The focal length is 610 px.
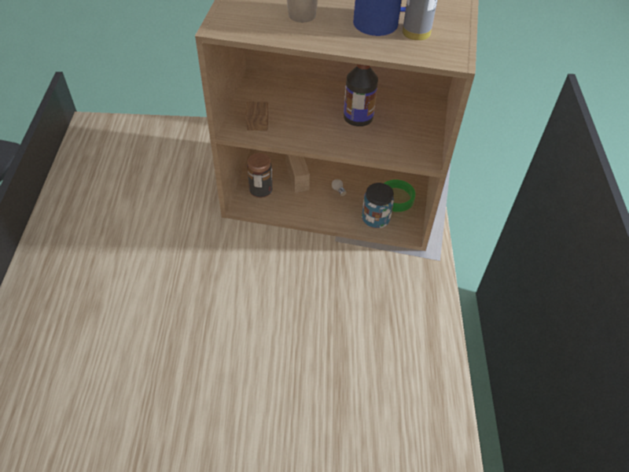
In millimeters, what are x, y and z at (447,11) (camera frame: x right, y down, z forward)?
(269, -453, 1224)

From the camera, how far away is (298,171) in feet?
5.152

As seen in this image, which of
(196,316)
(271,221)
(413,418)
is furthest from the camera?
(271,221)

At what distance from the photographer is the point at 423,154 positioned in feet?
4.385

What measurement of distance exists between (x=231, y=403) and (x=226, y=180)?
548 mm

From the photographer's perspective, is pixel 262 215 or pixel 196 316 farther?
pixel 262 215

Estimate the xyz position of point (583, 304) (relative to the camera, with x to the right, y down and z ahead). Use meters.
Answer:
(0.670, 0.172, 1.513)

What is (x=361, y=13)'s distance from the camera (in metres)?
1.143

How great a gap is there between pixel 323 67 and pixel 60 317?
846mm

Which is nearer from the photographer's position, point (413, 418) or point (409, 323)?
point (413, 418)

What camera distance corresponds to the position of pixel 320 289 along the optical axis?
143.5 cm

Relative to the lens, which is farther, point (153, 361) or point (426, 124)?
point (426, 124)

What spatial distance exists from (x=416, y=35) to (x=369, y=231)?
534 millimetres

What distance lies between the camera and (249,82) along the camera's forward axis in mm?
1480

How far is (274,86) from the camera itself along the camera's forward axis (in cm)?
147.1

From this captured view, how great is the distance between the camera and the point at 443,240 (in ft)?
5.041

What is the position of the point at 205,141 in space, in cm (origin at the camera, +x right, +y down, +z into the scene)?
(-31.2, -27.0, 174.0)

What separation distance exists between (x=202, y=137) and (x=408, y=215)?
0.640 meters

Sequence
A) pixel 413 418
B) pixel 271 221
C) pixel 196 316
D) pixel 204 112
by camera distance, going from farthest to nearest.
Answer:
1. pixel 204 112
2. pixel 271 221
3. pixel 196 316
4. pixel 413 418

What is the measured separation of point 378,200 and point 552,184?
0.600 m

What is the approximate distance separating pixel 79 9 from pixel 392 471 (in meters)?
3.568

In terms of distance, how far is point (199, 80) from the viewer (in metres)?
3.348

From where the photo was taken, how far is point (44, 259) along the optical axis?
146.8cm
